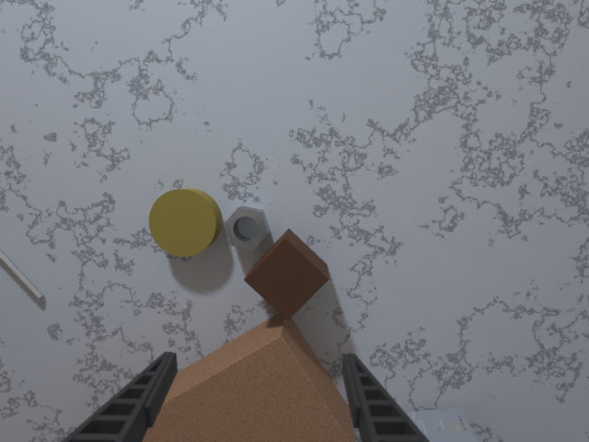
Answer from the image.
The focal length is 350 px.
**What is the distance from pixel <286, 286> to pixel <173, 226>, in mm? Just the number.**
105

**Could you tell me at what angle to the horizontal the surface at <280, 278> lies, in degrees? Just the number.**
0

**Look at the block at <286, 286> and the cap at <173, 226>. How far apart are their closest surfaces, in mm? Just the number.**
39

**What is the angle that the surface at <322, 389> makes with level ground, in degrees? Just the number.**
89

